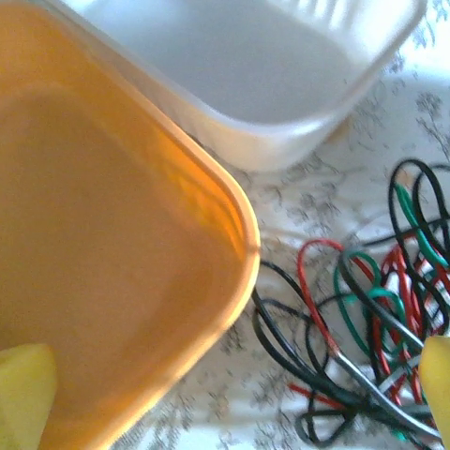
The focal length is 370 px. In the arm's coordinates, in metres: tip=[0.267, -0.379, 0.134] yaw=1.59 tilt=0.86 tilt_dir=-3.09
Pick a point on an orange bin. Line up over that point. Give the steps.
Orange bin: pixel (88, 233)
Spot straight below the gripper: (244, 371)
Gap right in the picture ≈ -0.094 m
Gap up in the picture ≈ 0.081 m
Picture right, in the arm's axes = (cos(yaw), sin(yaw)) = (cos(1.59), sin(1.59)) = (-0.019, 1.000)
Picture up, in the arm's axes = (-sin(yaw), cos(yaw)) = (-1.000, -0.019)
Move = gap right × picture right + gap up × picture up = -0.094 × (-0.019, 1.000) + 0.081 × (-1.000, -0.019) = (-0.079, -0.096) m
New position = tip + move = (0.267, -0.379) + (-0.079, -0.096) = (0.188, -0.475) m
Length of the move = √((-0.079)² + (-0.096)²) = 0.124 m
Lined up already (within 0.02 m)? 0.124 ≥ 0.02, so no
